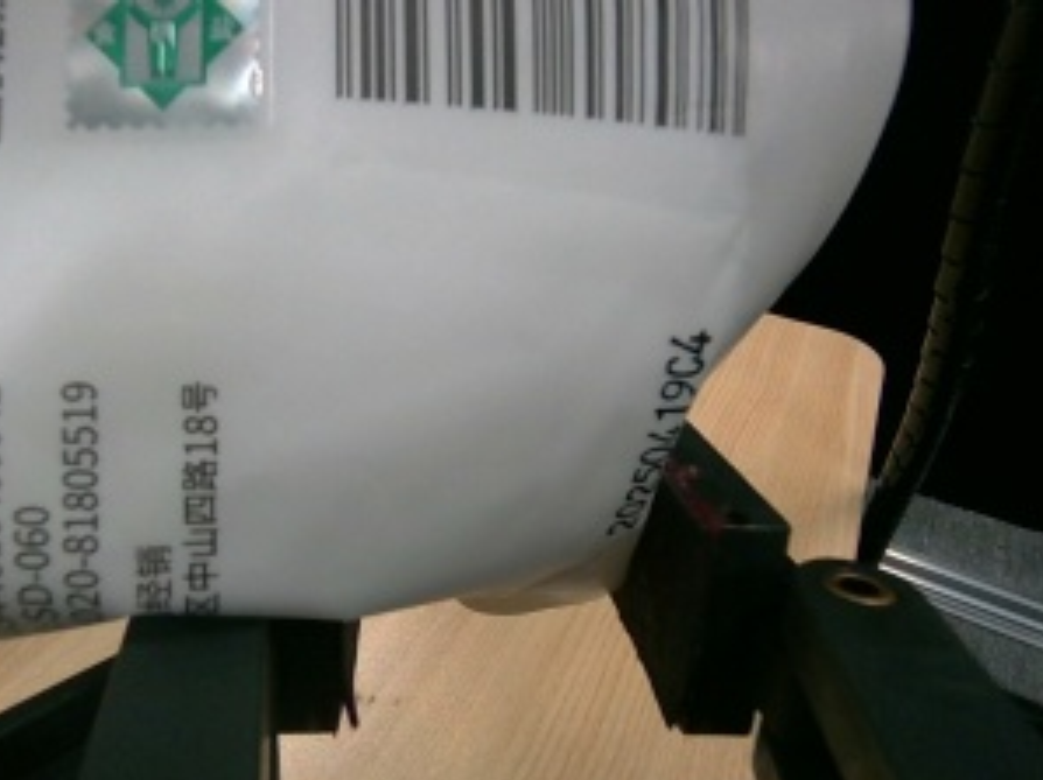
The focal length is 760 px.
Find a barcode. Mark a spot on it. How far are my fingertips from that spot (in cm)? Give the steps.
Where the fingertips would meet: at (475, 470), depth ~ 11.4 cm
Barcode: at (638, 61), depth ~ 6.1 cm
Forward = object depth - fingertip depth = 6.1 - 11.4 = -5.3 cm
Right of the fingertips ~ 0.9 cm
Down from the fingertips ~ -3.6 cm
Distance = sqrt(forward**2 + right**2 + down**2) = sqrt((-5.3)**2 + 0.9**2 + (-3.6)**2) = 6.5 cm
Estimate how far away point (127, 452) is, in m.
0.060
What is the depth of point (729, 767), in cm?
18.0
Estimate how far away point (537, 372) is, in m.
0.063
